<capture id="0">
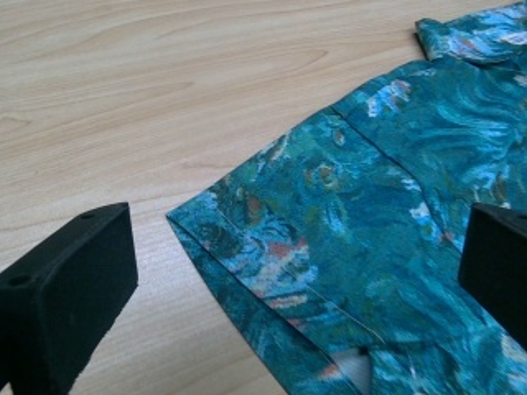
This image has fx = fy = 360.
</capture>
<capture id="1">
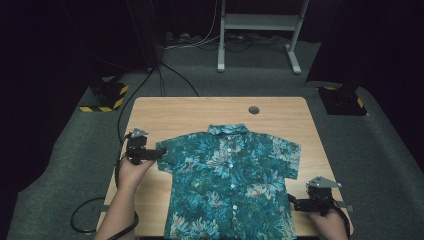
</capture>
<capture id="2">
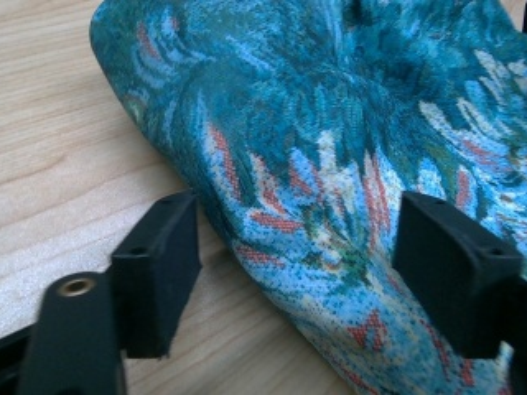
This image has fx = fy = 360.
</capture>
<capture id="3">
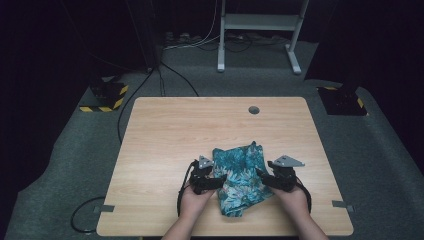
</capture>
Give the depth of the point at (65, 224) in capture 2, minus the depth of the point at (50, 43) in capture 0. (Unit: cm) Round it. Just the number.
-11
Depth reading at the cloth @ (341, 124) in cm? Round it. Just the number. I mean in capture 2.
11
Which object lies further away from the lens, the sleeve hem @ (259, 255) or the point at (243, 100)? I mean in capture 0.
point at (243, 100)
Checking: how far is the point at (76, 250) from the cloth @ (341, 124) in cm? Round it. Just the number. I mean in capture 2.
9
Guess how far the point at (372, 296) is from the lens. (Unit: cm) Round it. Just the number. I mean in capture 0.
16
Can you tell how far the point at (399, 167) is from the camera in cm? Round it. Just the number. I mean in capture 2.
13
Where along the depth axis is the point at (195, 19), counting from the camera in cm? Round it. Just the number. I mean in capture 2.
10
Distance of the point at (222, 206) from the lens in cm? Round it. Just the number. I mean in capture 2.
9
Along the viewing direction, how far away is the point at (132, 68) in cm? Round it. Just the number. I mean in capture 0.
22
